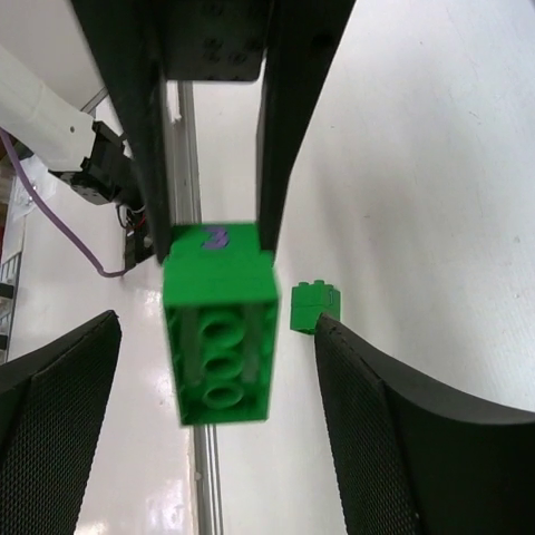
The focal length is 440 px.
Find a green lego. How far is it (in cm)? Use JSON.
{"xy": [220, 294], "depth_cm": 12.2}
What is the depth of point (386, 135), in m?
0.40
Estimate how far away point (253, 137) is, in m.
0.53
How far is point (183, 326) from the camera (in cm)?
12.5
